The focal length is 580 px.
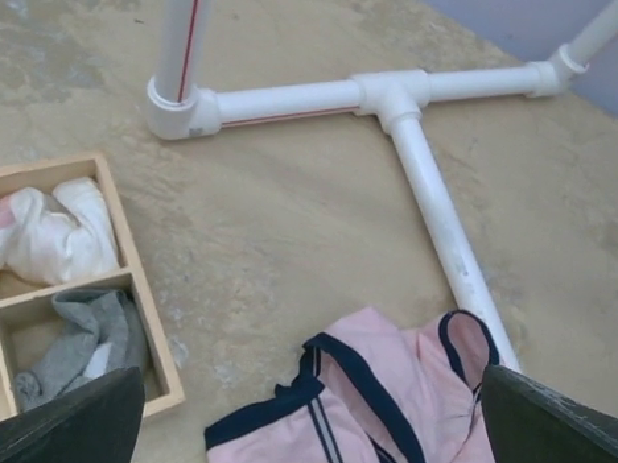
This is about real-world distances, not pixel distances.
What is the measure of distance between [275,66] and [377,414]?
0.966ft

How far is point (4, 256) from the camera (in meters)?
0.32

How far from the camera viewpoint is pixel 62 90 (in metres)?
0.42

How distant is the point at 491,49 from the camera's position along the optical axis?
1.886 feet

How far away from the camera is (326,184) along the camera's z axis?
450mm

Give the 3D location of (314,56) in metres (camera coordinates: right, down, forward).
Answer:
(0.005, -0.153, 0.500)

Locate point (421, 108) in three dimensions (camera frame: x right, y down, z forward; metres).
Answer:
(0.099, -0.107, 0.500)

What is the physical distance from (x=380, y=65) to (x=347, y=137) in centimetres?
9.2

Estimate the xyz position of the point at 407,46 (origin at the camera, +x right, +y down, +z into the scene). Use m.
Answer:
(0.093, -0.174, 0.539)

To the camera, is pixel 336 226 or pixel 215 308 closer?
pixel 215 308

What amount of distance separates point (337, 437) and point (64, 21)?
363 mm

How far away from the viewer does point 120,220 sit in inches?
13.12

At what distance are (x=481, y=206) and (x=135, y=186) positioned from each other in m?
0.28

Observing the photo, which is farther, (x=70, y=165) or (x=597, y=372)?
(x=597, y=372)

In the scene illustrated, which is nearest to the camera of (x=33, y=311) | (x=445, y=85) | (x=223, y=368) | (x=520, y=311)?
(x=33, y=311)

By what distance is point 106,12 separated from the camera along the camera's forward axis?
454 mm

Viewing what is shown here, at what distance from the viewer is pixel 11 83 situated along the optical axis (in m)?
0.41

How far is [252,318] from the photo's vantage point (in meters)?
0.39

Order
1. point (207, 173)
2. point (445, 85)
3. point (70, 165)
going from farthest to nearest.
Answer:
point (445, 85), point (207, 173), point (70, 165)

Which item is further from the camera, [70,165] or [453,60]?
[453,60]

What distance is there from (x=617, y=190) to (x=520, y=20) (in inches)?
7.47

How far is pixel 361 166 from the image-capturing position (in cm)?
46.6

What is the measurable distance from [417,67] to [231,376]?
33.1 centimetres
